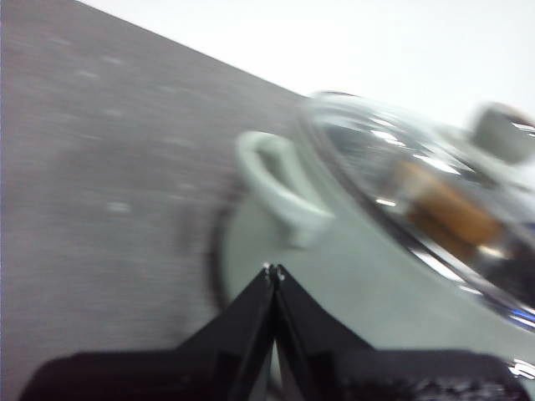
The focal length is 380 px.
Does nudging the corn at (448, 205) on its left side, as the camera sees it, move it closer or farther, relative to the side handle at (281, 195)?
farther
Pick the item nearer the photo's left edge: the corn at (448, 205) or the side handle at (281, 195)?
the side handle
